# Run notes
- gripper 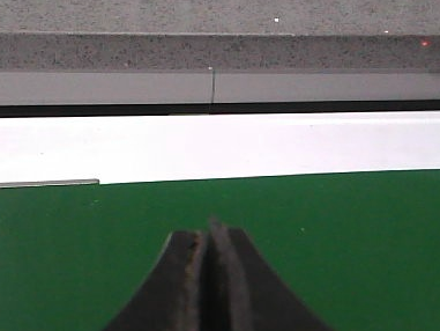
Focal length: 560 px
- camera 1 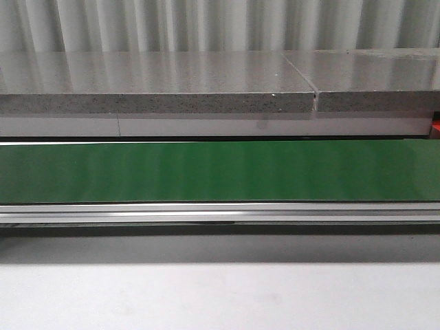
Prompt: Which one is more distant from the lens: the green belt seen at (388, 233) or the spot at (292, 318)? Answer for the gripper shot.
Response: green belt seen at (388, 233)

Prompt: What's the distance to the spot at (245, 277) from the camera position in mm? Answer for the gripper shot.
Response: 97

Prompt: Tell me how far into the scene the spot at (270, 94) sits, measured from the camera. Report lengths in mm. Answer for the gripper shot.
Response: 611

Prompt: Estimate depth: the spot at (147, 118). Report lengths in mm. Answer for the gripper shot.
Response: 597

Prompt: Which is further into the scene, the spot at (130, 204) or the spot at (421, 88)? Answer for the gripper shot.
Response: spot at (421, 88)

